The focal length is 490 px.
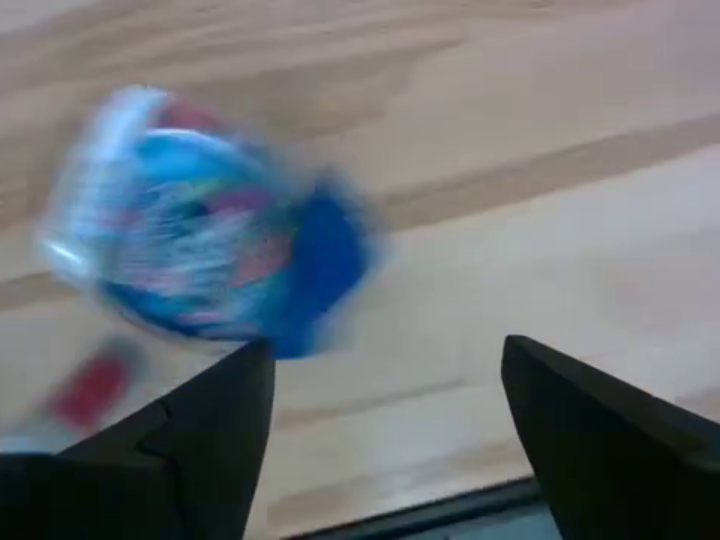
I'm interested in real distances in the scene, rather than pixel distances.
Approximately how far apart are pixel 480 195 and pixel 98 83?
137 millimetres

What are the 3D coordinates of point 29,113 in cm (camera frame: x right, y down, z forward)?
(-10.9, -5.2, 15.6)

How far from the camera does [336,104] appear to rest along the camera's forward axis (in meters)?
0.167

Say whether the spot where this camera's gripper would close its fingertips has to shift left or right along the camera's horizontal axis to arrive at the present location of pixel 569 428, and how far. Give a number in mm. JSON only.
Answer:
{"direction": "right", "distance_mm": 28}

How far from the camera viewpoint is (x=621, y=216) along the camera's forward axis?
0.624ft

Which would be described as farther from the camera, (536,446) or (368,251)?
(368,251)

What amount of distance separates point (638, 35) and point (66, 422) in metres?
0.258

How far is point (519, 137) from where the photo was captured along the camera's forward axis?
0.177m

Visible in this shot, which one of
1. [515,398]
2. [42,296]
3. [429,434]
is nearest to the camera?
[515,398]

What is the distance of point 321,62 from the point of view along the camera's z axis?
16.2 cm

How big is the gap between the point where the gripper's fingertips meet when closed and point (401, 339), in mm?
85

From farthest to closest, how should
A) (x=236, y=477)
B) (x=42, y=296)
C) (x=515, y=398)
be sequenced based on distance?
(x=42, y=296) → (x=515, y=398) → (x=236, y=477)

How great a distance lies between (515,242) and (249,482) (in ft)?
0.453

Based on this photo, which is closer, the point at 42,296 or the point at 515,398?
the point at 515,398

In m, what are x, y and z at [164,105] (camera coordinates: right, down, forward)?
(-0.065, -0.054, 0.158)

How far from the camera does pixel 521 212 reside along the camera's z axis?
0.185 m

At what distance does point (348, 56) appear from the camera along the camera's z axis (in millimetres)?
163

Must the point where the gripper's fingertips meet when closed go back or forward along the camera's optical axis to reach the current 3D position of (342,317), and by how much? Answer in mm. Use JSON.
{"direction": "forward", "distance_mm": 79}

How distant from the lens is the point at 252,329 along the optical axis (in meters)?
0.165

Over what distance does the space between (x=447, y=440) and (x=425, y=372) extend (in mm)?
35

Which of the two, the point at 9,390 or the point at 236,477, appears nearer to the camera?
the point at 236,477

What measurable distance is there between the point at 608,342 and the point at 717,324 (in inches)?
1.91

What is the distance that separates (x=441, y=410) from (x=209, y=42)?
0.164m

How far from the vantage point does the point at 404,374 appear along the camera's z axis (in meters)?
0.198

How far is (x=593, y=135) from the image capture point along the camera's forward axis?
18.0 centimetres

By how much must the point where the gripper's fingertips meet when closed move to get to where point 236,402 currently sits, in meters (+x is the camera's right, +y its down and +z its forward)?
(-0.026, 0.001, -0.032)

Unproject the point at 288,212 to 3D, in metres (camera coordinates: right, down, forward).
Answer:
(-0.025, -0.020, 0.170)
